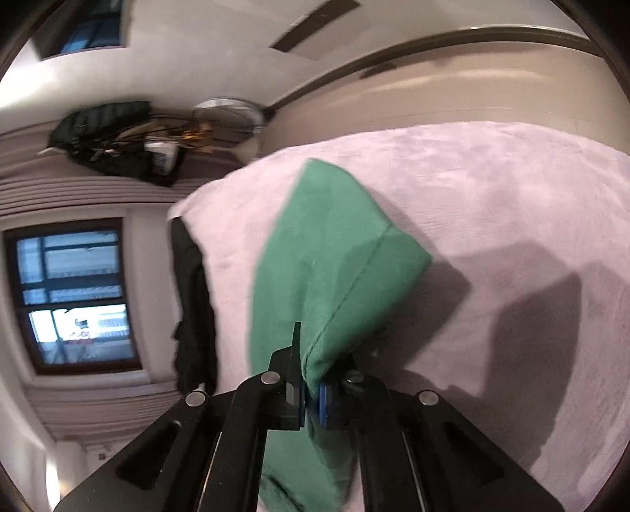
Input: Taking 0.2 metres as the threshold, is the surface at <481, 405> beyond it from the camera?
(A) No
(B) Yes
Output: (A)
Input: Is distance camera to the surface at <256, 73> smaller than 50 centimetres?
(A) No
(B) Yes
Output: (A)
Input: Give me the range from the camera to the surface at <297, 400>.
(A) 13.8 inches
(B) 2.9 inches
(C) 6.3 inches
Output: (B)
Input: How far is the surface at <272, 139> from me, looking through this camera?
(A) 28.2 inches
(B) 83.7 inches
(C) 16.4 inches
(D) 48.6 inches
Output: (D)
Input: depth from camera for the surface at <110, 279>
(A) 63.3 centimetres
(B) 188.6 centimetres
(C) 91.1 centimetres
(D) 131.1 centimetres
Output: (D)
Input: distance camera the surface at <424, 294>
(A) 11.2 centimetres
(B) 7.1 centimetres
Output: (A)
